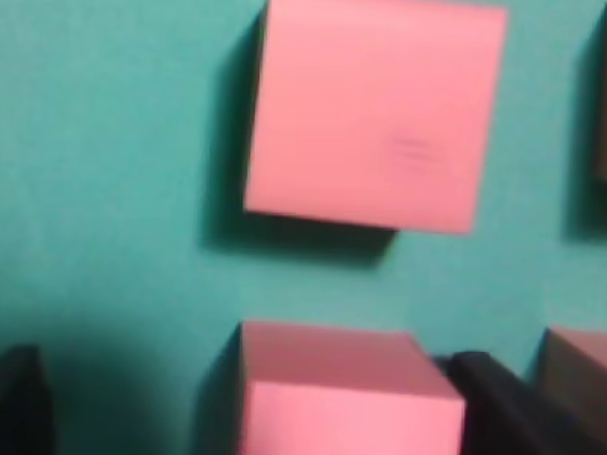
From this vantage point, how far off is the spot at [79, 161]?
0.125 m
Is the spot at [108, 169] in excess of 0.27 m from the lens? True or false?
False
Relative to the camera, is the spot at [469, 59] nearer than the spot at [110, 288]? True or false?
True
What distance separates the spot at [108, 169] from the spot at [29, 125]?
0.015 m
